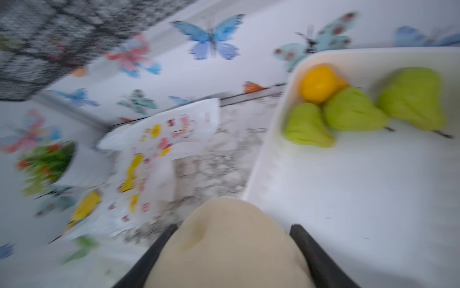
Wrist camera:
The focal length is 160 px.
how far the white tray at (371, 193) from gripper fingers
Roughly 10 inches.
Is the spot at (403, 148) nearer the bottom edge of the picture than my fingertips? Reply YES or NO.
NO.
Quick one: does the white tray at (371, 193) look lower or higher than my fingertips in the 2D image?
Higher.
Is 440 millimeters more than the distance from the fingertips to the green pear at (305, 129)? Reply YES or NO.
YES.
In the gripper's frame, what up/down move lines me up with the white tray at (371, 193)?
3 inches down.
